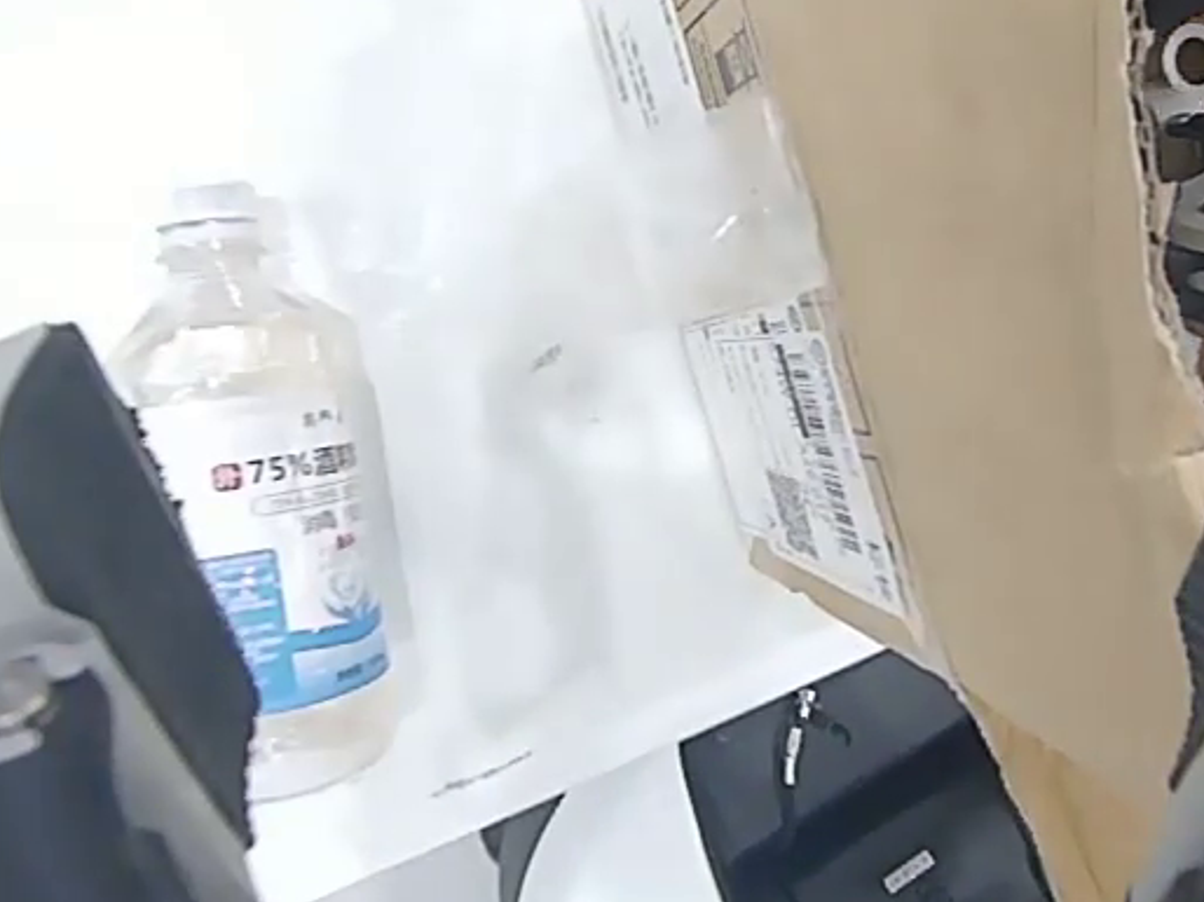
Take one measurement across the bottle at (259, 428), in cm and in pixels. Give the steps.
Actual size ≈ 18.3 cm
Opposite edges: (182, 190), (368, 763)
Apparent size = sqrt((368 - 182)^2 + (763 - 190)^2) = 602 px
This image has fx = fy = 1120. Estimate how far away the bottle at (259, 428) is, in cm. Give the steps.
Distance = focal length * actual size / apparent size = 1120 * 18.3 / 602 = 34.0 cm
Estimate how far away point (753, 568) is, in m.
0.41
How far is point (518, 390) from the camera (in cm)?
39.2
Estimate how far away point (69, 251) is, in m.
0.35
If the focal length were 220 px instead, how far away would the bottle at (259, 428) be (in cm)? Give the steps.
Distance = focal length * actual size / apparent size = 220 * 18.3 / 602 = 6.7 cm
